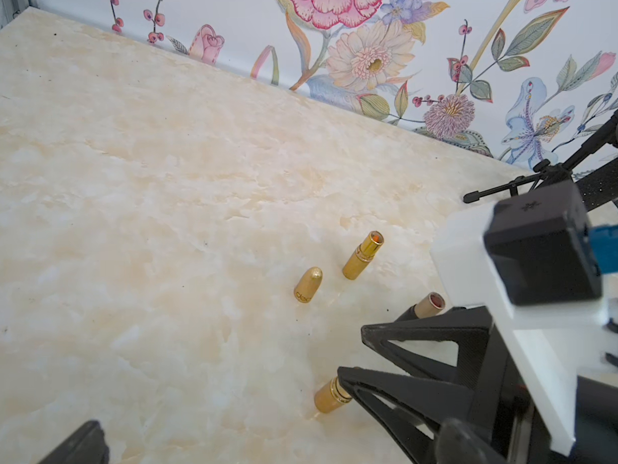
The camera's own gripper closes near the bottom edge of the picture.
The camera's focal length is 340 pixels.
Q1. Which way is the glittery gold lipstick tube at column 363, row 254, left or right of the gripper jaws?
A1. Right

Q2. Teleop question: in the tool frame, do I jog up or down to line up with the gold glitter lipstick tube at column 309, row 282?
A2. Down

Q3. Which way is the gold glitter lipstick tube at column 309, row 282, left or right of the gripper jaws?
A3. Right

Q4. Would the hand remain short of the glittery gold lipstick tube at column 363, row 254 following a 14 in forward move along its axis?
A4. No

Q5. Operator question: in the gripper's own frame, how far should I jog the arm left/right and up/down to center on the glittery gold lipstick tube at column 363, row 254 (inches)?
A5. Right 3.6 in and down 2.8 in

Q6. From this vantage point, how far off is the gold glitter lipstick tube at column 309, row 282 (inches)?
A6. 12.4 in

